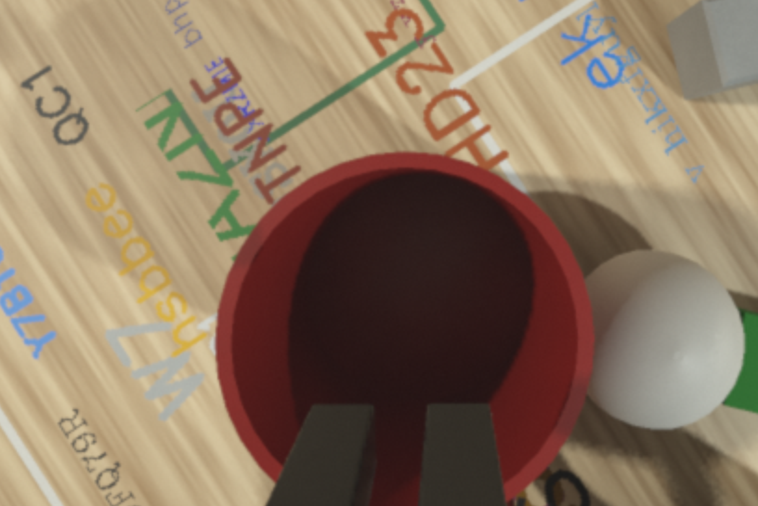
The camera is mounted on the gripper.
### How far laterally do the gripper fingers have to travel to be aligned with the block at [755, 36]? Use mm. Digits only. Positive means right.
81

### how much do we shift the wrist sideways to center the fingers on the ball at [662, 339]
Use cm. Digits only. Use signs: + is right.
5.4

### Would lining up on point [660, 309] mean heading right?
Yes

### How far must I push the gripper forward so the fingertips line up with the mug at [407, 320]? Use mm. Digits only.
106

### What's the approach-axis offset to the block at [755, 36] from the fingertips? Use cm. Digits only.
10.4

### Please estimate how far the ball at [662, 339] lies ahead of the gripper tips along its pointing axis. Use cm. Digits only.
7.0

